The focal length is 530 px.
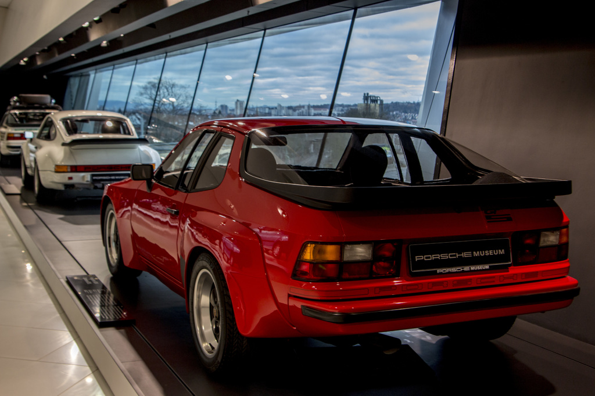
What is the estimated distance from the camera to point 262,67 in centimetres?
1158

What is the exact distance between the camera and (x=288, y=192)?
2.50 metres

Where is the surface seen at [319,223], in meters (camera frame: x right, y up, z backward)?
(0.10, -0.11, -2.35)

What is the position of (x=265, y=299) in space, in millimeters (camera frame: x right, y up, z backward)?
(-150, -483, -2512)

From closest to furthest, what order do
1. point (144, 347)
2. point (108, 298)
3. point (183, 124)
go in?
1. point (144, 347)
2. point (108, 298)
3. point (183, 124)

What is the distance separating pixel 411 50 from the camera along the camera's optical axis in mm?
7566

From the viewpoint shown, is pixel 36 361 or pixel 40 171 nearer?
pixel 36 361

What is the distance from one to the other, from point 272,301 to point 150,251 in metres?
1.69

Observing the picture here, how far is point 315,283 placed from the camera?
2.34 metres

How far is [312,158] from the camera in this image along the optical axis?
29.3 feet

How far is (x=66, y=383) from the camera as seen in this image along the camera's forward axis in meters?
3.20

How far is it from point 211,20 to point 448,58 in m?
5.05

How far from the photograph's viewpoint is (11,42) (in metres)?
20.4

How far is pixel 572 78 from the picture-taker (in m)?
3.89

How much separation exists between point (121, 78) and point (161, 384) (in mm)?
21546

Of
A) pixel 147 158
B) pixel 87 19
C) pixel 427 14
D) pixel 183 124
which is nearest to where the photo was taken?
pixel 427 14

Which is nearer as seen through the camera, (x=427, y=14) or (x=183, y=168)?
(x=183, y=168)

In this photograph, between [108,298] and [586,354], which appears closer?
[586,354]

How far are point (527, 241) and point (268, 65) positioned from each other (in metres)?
9.37

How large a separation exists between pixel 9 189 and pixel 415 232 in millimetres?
10497

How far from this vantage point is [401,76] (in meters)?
7.68

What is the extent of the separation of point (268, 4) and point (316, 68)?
184 centimetres

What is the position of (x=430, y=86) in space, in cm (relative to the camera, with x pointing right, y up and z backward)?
(176, 147, -701)
